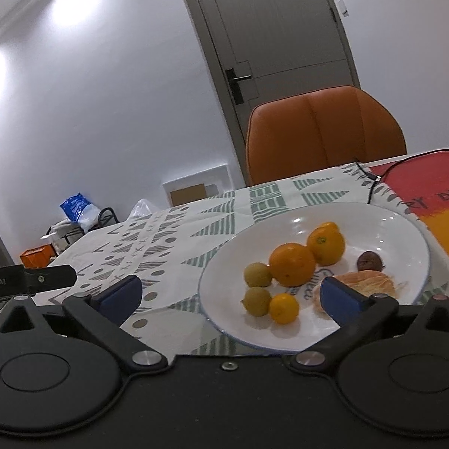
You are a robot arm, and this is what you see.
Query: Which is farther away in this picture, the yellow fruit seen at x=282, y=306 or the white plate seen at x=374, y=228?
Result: My answer is the white plate.
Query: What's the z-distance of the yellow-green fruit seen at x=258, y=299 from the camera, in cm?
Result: About 22.9 cm from the camera.
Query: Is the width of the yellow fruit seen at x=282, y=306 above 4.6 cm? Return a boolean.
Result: false
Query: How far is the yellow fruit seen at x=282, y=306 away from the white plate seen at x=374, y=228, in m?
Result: It comes to 0.133 m.
